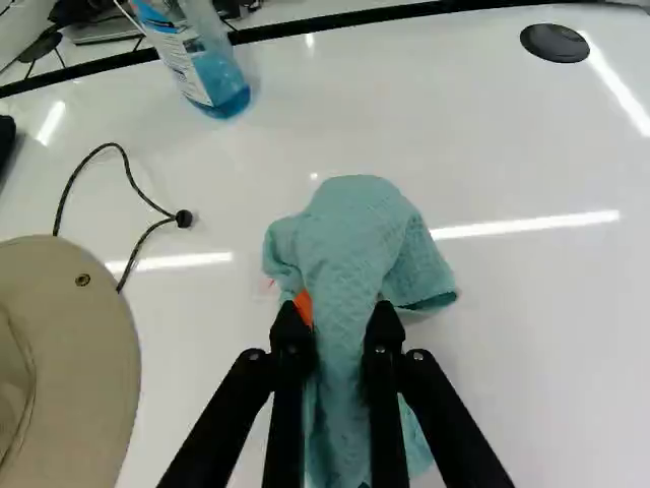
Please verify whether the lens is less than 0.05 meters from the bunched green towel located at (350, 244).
No.
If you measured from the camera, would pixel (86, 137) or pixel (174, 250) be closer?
Pixel (174, 250).
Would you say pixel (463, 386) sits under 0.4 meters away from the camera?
Yes.
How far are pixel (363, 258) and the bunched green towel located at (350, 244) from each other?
About 0.009 meters.
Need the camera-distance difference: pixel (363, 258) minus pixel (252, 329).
About -0.084 meters.
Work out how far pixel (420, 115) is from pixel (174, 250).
About 0.304 meters.
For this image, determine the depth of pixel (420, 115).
About 0.280 meters.
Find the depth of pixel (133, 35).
About 0.376 meters.
